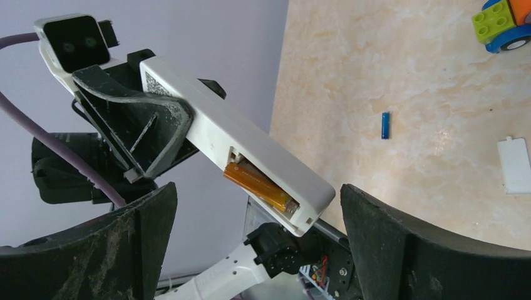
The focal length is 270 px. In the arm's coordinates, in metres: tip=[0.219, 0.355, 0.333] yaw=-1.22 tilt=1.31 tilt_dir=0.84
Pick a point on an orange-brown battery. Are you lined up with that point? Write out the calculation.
Orange-brown battery: pixel (244, 177)
Spot straight below the gripper: (270, 189)
Error right in the image ≈ -0.012 m
Error up in the image ≈ 0.006 m
Image right, in the arm's axes = (cos(yaw), sin(yaw)) = (cos(-1.22), sin(-1.22)) = (0.344, -0.939)
Image up, in the arm's axes = (-sin(yaw), cos(yaw)) = (0.939, 0.344)
Move = error right × image right + error up × image up = -0.012 × (0.344, -0.939) + 0.006 × (0.939, 0.344) = (0.002, 0.013) m
Target = tip + move = (0.219, 0.355) + (0.002, 0.013) = (0.221, 0.368) m
Distance to move = √(0.002² + 0.013²) = 0.013 m
Lined up (within 0.02 m)? 0.013 < 0.02, so yes
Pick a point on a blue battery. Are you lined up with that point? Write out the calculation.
Blue battery: pixel (386, 115)
Spot straight below the gripper: (270, 189)
Error right in the image ≈ -0.131 m (measured parallel to the ground, though from here the point appears right of the landing spot)
Error up in the image ≈ 0.122 m
Image right, in the arm's axes = (cos(yaw), sin(yaw)) = (cos(-1.22), sin(-1.22)) = (0.344, -0.939)
Image up, in the arm's axes = (-sin(yaw), cos(yaw)) = (0.939, 0.344)
Move = error right × image right + error up × image up = -0.131 × (0.344, -0.939) + 0.122 × (0.939, 0.344) = (0.069, 0.165) m
Target = tip + move = (0.219, 0.355) + (0.069, 0.165) = (0.288, 0.520) m
Distance to move = √(0.069² + 0.165²) = 0.179 m
Lined up (within 0.02 m)? 0.179 ≥ 0.02, so no
